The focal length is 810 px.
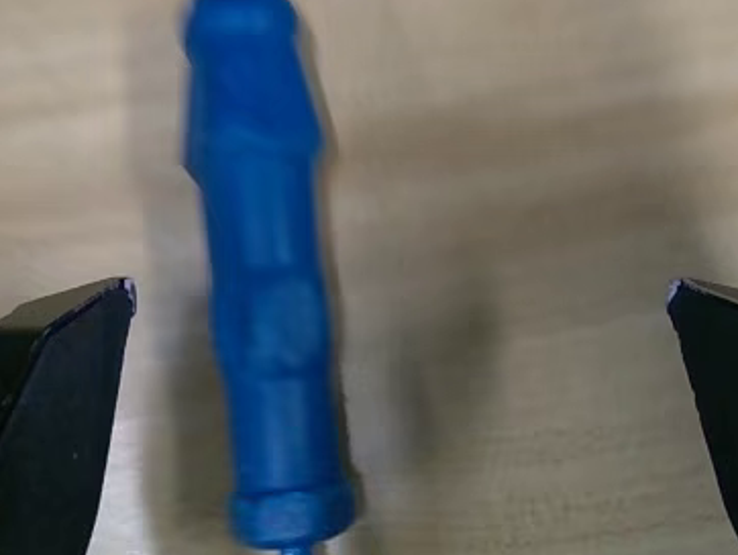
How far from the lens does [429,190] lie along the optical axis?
14.4cm

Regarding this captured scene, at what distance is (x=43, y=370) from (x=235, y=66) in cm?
7.3

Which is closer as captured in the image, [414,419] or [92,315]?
[92,315]

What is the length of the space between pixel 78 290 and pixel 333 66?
0.071m

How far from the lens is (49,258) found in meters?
0.141

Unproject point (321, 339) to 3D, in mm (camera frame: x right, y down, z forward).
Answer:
(-8, 10, 129)

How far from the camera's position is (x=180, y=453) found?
0.451ft

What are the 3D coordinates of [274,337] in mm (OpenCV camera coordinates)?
(-15, 9, 126)

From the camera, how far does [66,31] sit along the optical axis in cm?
14.7

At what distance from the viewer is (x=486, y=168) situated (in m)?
0.144

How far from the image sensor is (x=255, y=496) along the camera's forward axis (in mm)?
123

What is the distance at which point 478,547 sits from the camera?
0.135 metres

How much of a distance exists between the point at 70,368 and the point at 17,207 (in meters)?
0.072

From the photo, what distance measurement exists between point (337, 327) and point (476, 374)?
0.083 feet

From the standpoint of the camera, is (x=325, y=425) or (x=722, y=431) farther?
(x=325, y=425)

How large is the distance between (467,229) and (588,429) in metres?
0.040

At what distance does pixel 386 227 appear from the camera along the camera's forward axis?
0.468 feet

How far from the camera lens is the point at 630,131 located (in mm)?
145

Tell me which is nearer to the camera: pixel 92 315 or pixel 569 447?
pixel 92 315

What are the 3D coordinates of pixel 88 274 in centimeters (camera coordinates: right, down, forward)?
(-5.0, -0.1, 14.1)

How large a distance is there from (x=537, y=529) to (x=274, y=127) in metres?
0.080
